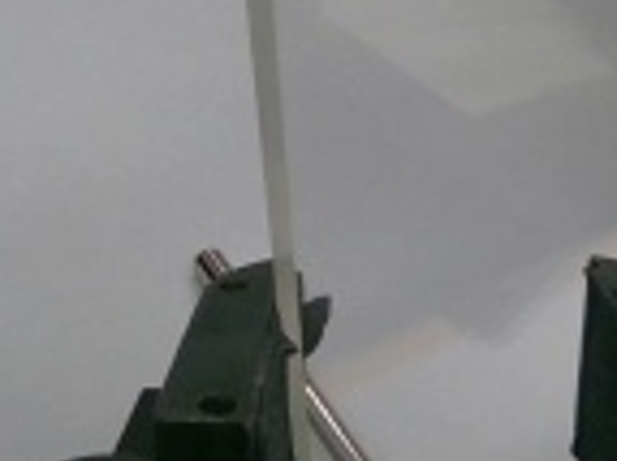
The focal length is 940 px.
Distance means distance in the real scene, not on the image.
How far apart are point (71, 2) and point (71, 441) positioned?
103mm

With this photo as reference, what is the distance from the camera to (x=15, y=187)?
0.570 ft

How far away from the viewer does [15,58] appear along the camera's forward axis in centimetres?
19.4

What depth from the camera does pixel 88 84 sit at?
0.628 ft

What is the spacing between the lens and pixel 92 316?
158mm

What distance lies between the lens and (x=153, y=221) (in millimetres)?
172

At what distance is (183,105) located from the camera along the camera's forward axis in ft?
0.623

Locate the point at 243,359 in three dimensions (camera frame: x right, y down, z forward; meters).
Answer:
(-0.006, 0.012, 0.085)

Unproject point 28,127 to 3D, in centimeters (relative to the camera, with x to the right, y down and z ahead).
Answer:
(-5.4, -2.0, 18.3)

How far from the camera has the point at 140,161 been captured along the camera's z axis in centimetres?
18.0

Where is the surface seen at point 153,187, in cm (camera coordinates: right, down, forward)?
(-2.9, -0.8, 17.6)

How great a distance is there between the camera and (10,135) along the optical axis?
7.14 inches

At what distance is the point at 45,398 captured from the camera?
5.85 inches
